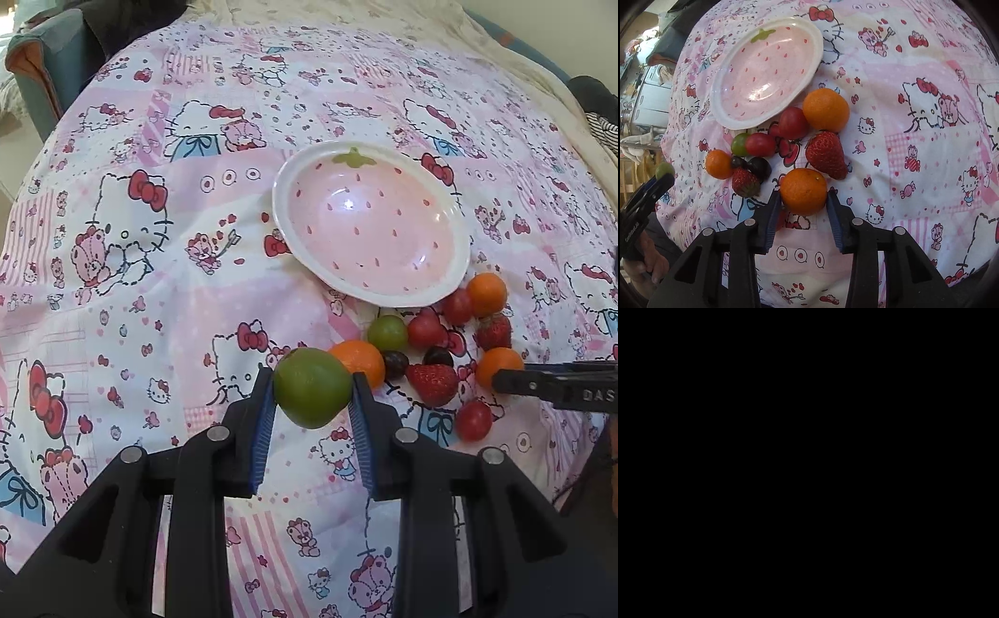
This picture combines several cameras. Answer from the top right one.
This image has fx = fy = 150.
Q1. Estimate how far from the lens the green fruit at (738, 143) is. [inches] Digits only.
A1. 6.8

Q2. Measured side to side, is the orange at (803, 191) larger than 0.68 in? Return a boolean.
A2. true

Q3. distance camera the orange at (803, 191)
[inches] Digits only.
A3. 4.3

